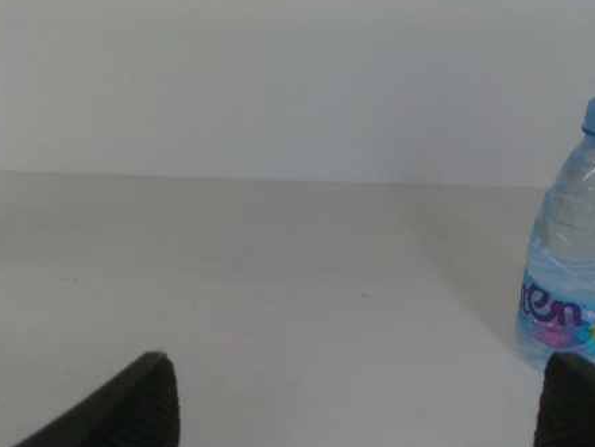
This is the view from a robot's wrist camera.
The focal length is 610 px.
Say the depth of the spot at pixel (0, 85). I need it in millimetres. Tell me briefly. 656 millimeters, roughly.
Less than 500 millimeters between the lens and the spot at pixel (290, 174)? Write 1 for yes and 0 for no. 0
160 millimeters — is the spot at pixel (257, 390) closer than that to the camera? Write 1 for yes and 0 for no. 0
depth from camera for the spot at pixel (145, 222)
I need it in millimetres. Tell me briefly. 575 millimeters or so.
